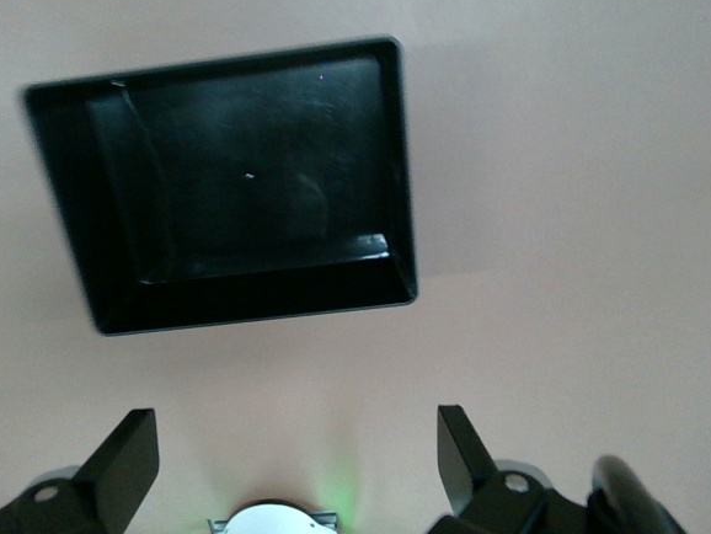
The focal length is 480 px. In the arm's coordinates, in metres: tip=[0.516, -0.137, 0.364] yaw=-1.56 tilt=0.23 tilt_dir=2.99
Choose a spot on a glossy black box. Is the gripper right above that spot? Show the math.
Glossy black box: at (229, 190)
Going straight down, the gripper lands at: (328, 179)
Offset right in the picture: about -0.108 m
Offset up in the picture: about -0.011 m
Picture right, in the arm's axes = (cos(yaw), sin(yaw)) = (cos(-1.56), sin(-1.56)) = (0.011, -1.000)
Picture up, in the arm's axes = (-sin(yaw), cos(yaw)) = (1.000, 0.011)
Move = offset right * picture right + offset up * picture up = -0.108 * (0.011, -1.000) + (-0.011) * (1.000, 0.011) = (-0.012, 0.108) m
Target = tip + move = (0.516, -0.137) + (-0.012, 0.108) = (0.504, -0.029) m
Distance to move = sqrt((-0.012)^2 + 0.108^2) = 0.109 m
Lined up (within 0.02 m)? 0.109 >= 0.02, so no
